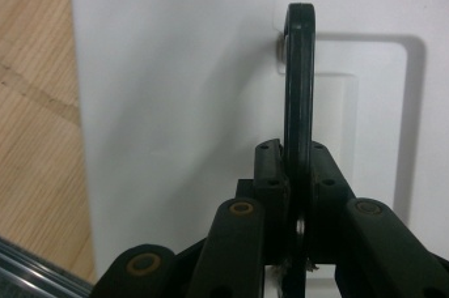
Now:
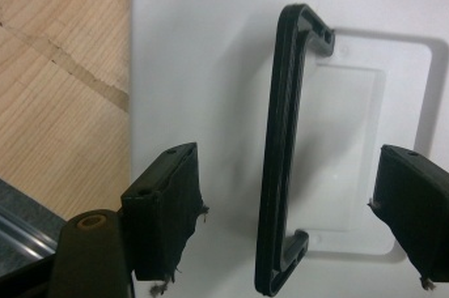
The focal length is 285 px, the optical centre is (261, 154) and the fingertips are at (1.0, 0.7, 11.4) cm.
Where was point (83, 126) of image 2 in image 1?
[42, 150]
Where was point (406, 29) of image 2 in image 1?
[376, 28]
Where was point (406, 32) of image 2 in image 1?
[376, 31]
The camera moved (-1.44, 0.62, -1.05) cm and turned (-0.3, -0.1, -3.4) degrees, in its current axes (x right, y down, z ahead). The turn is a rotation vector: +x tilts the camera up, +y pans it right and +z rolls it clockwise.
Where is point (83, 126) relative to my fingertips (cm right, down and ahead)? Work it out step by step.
Same point in image 1: (42, 150)
Lens distortion: small
Corrected for the turn = (42, 150) rotated by (0.3, 0.1, 3.4) degrees = (43, 136)
Shift in x = 43 - 83 = -40 px
Pixels from centre = 43 - 261 = -218 px
Depth = (focal length * move right - pixels from centre * move ahead) / shift = (285 * (-1.44) - (-218) * (-1.05)) / (-40) = (-410.4 - 228.9) / (-40) = -639.3 / (-40) = 16.0 cm
Right of the camera = (x - centre x) * depth / focal length = (83 - 261) * 16.0 / 285 = -10.0 cm
Down from the camera = (y - centre y) * depth / focal length = (126 - 154) * 16.0 / 285 = -1.6 cm
From the fingertips = (right, down, depth) - fingertips = (-10.0, -1.6, 16.0) - (1.0, 0.7, 11.4) = (-11.0, -2.3, 4.6) cm
Between the fingers? no
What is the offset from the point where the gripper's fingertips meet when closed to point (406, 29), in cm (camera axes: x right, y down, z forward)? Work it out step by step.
Same point in image 1: (376, 28)
Lens distortion: small
Corrected for the turn = (376, 28) rotated by (0.3, 0.1, 3.4) degrees = (384, 33)
Shift in x = 384 - 406 = -22 px
Pixels from centre = 384 - 261 = 123 px
Depth = (focal length * move right - pixels from centre * move ahead) / shift = (285 * (-1.44) - 123 * (-1.05)) / (-22) = (-410.4 - (-129.15)) / (-22) = -281.25 / (-22) = 12.8 cm
Right of the camera = (x - centre x) * depth / focal length = (406 - 261) * 12.8 / 285 = 6.5 cm
Down from the camera = (y - centre y) * depth / focal length = (29 - 154) * 12.8 / 285 = -5.6 cm
From the fingertips = (right, down, depth) - fingertips = (6.5, -5.6, 12.8) - (1.0, 0.7, 11.4) = (5.5, -6.3, 1.4) cm
Between the fingers? no
